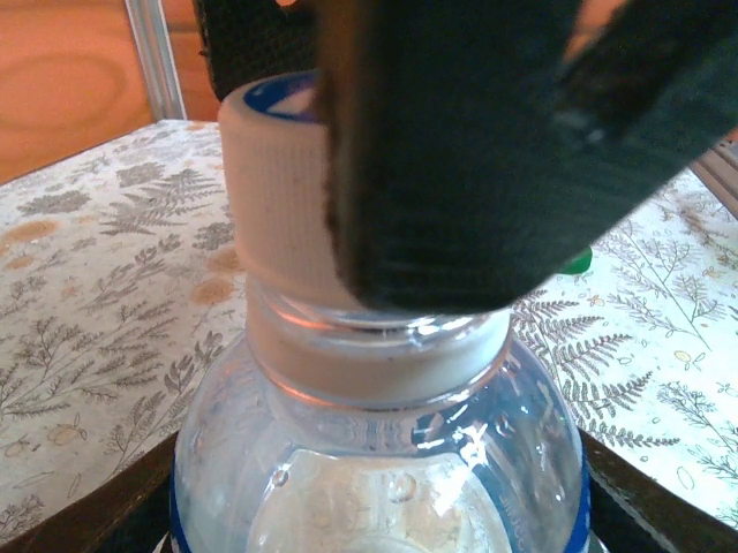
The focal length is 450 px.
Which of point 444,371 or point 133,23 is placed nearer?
point 444,371

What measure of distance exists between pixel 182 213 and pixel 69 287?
122mm

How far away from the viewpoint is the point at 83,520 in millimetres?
64

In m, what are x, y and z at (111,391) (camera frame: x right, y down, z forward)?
(-0.132, 0.059, 0.228)

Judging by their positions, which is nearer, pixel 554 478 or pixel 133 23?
pixel 554 478

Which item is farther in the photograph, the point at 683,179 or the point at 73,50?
the point at 73,50

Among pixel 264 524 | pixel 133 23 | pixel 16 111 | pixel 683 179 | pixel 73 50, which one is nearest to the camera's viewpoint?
pixel 264 524

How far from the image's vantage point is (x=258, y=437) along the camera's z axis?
0.078 metres

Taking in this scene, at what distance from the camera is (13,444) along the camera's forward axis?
20.2cm

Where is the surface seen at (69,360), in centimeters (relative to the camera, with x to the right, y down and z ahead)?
(-16.6, 4.7, 24.6)

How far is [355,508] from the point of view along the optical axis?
0.074 metres

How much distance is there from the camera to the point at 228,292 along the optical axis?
300mm

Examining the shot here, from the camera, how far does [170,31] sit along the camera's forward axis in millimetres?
671

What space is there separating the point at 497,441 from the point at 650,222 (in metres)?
0.376

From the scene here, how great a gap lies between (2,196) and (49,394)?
32.5 centimetres

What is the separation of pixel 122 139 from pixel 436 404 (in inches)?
25.78

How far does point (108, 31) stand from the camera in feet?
2.041

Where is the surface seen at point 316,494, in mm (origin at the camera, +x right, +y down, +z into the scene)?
(-9, 37, 75)

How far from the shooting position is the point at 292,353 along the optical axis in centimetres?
7.6

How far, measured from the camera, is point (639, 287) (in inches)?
11.79

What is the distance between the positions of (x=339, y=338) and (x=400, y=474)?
1.01 inches

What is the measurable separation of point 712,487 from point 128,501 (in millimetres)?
215

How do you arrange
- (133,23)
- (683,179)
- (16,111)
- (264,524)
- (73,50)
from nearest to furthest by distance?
1. (264,524)
2. (683,179)
3. (16,111)
4. (73,50)
5. (133,23)
